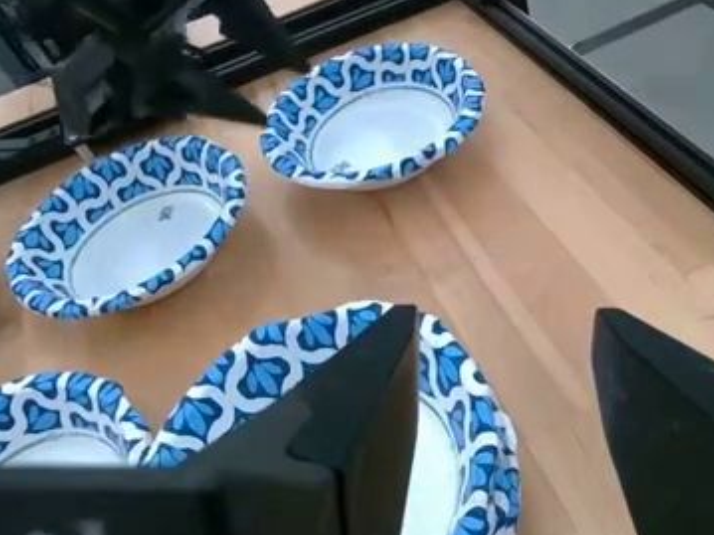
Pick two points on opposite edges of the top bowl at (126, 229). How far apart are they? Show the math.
Physical span ≈ 18.3 cm
Opposite edges: (9, 278), (244, 180)
Apparent span = √((244 − 9)² + (278 − 180)²) = 255 px
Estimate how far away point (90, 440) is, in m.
0.382
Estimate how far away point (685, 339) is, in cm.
37.6
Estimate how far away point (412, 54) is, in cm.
59.0
